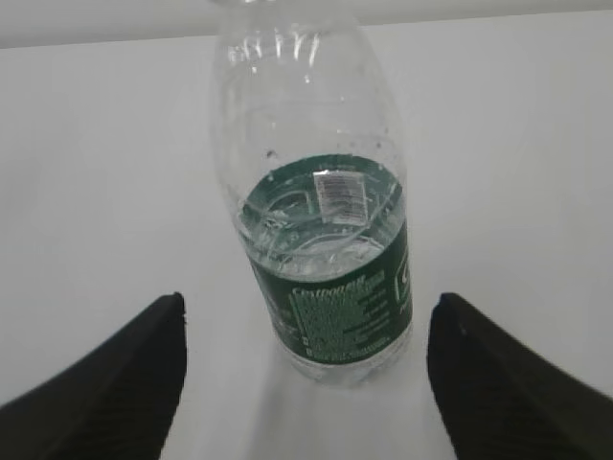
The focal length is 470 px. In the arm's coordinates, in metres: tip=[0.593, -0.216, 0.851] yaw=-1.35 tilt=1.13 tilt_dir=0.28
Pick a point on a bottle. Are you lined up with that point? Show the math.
Bottle: pixel (326, 258)
Going straight down, the gripper lands at: (331, 422)
Error right in the image ≈ 0.005 m
Error up in the image ≈ 0.024 m
Image right, in the arm's axes = (cos(yaw), sin(yaw)) = (cos(-1.35), sin(-1.35)) = (0.219, -0.976)
Image up, in the arm's axes = (-sin(yaw), cos(yaw)) = (0.976, 0.219)
Move = error right · image right + error up · image up = 0.005 · (0.219, -0.976) + 0.024 · (0.976, 0.219) = (0.025, 0.000) m
New position = tip + move = (0.593, -0.216) + (0.025, 0.000) = (0.618, -0.216) m
Length of the move = √(0.025² + 0.000²) = 0.025 m
Lined up (within 0.02 m)? 0.025 ≥ 0.02, so no
